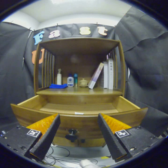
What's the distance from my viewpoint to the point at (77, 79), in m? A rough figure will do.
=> ~0.73m
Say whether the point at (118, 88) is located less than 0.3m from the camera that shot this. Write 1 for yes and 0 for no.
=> 0
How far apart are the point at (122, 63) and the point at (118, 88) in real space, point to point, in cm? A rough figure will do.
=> ~20cm
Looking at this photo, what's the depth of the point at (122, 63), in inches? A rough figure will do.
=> ~15in
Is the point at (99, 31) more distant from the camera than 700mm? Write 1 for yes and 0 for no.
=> 1
